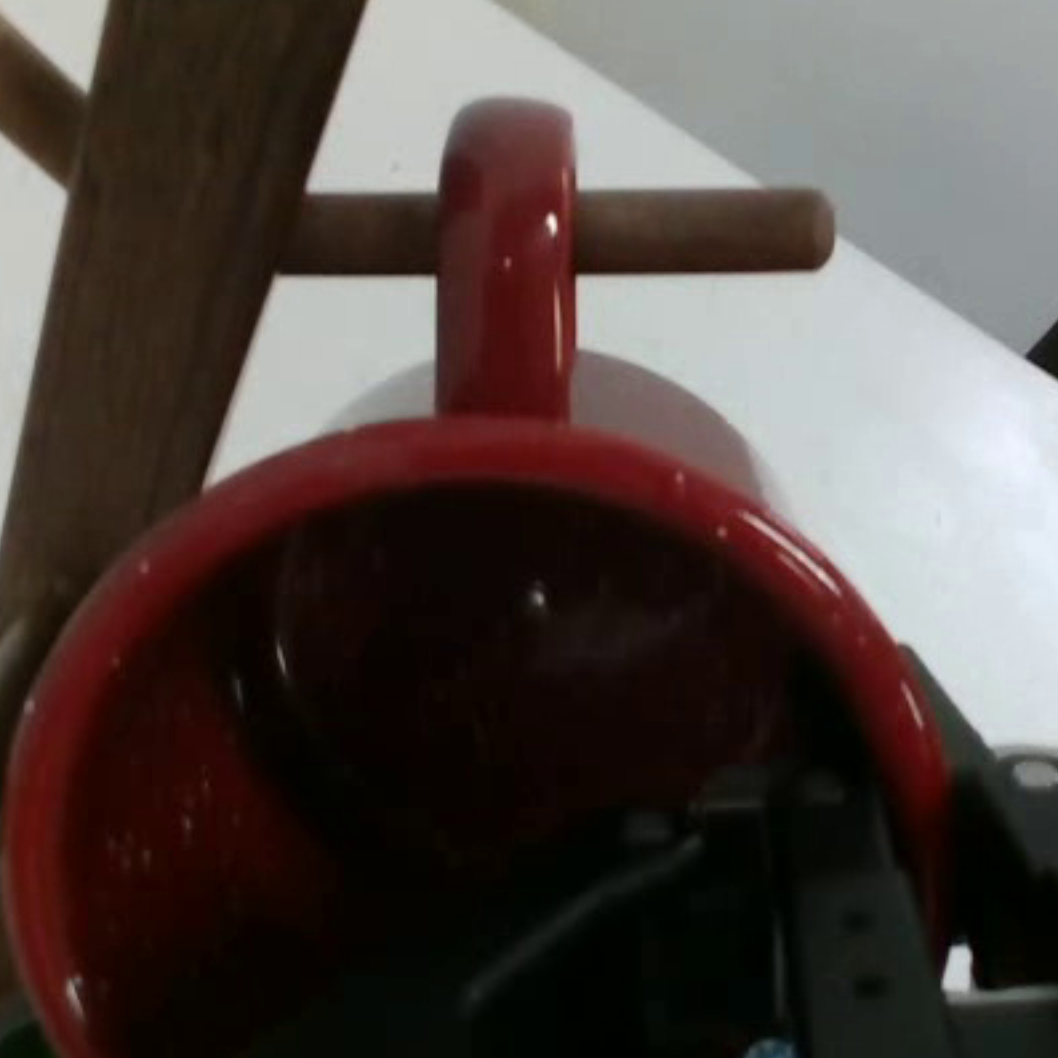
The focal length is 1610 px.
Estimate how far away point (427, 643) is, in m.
0.22
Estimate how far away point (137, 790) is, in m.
0.19
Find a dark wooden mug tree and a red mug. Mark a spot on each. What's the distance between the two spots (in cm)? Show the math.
Dark wooden mug tree: pixel (193, 137), depth ≈ 15.8 cm
Red mug: pixel (425, 643), depth ≈ 22.3 cm
Offset across the image ≈ 5.5 cm
Depth offset = 22.3 − 15.8 = 6.5 cm
Distance = √(offset across the image² + depth offset²) = √(5.5² + 6.5²) = 8.5 cm
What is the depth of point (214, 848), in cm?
20.1
